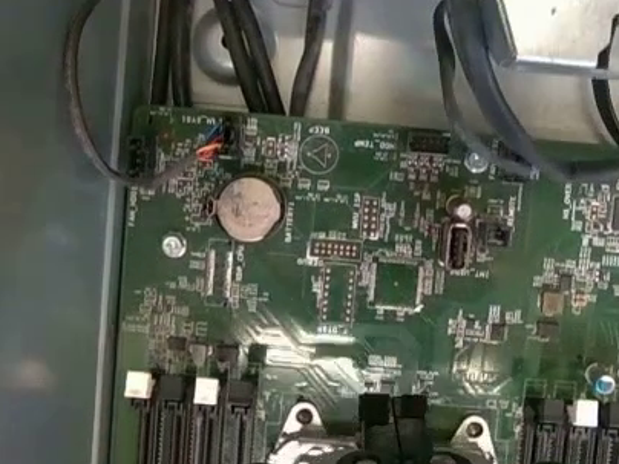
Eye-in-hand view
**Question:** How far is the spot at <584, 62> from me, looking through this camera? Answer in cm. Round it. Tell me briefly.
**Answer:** The depth of the spot at <584, 62> is 11 centimetres.

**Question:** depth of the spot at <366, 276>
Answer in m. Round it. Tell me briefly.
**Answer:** The spot at <366, 276> lies at roughly 0.20 metres from the camera.

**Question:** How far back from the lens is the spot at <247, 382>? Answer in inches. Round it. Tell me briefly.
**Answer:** The z-distance from the camera to the spot at <247, 382> is 7 inches.

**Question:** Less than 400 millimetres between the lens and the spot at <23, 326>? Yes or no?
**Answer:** Yes.

